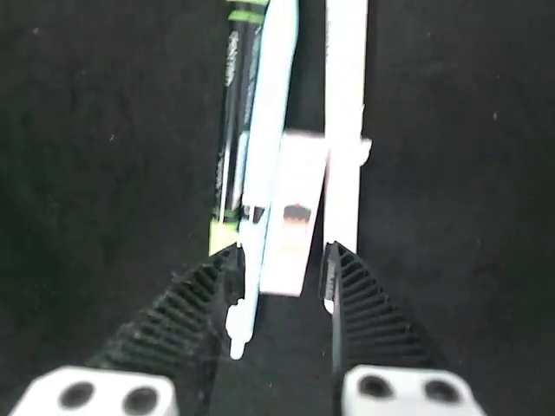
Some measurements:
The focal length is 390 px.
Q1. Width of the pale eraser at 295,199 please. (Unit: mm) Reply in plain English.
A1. The width of the pale eraser at 295,199 is 18 mm.

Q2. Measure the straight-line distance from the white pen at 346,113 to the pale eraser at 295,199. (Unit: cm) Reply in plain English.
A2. The white pen at 346,113 and the pale eraser at 295,199 sit about 4 cm from each other.

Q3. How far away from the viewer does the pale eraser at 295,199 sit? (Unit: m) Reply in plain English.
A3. Measured from the camera, the pale eraser at 295,199 is 0.15 m away.

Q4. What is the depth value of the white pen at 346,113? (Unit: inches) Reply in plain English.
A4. In this image, the depth of the white pen at 346,113 is roughly 6 in.

